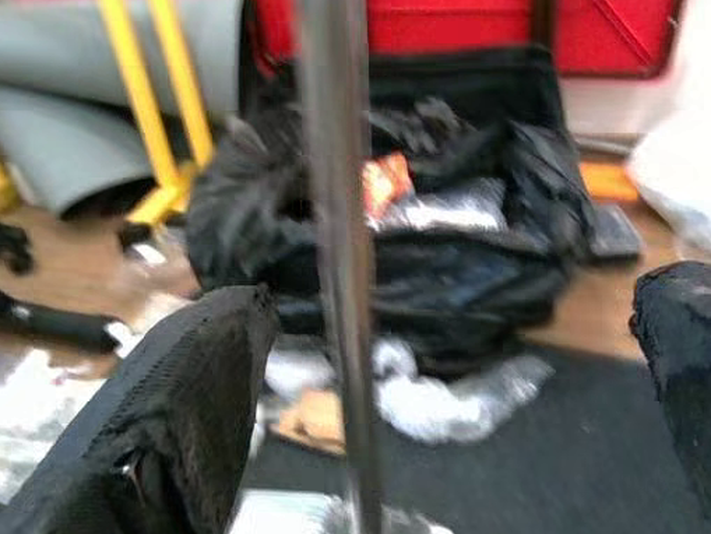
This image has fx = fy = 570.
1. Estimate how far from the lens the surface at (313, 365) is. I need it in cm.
70.4
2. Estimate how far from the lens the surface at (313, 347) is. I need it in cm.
69.5
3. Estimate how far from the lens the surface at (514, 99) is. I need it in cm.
86.7
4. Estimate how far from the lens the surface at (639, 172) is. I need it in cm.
98.6
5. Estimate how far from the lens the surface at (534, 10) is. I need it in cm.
99.9
